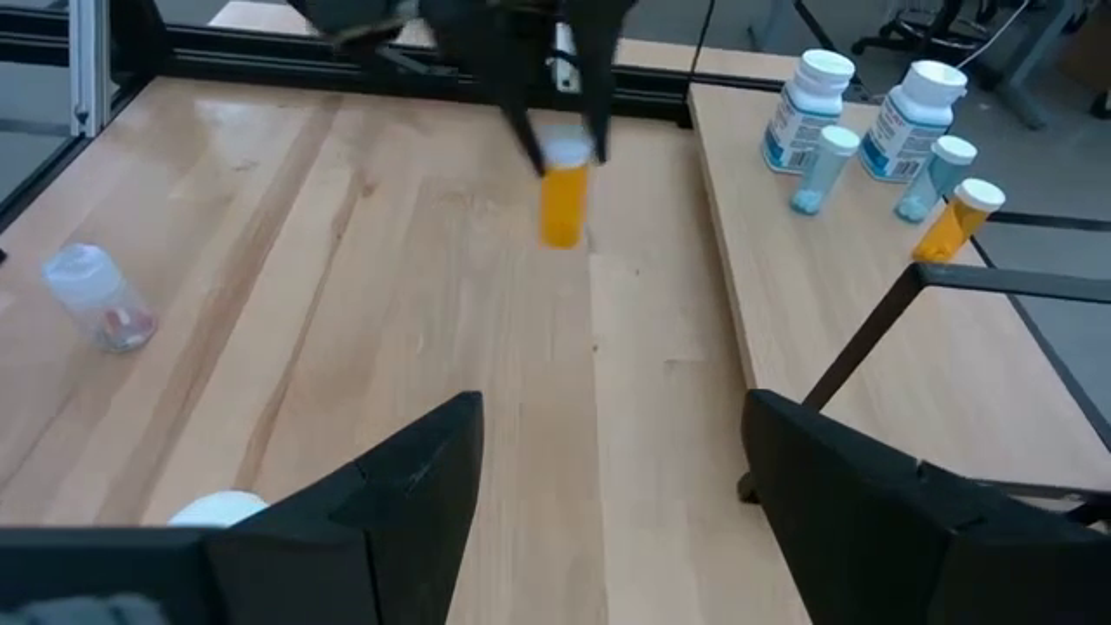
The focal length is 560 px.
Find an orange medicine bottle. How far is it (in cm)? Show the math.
Pixel: (565, 141)
Edge pixels: (542, 186), (587, 187)
Apparent size = √((587 - 542)² + (187 - 186)²) = 45 px
True size ≈ 2.2 cm
Depth = focal length × true size / apparent size = 560 × 2.2 / 45 = 27.4 cm
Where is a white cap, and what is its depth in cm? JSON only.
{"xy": [981, 197], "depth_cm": 35.1}
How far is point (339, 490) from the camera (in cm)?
6.6
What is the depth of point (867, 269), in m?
0.39
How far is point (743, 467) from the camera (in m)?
0.33
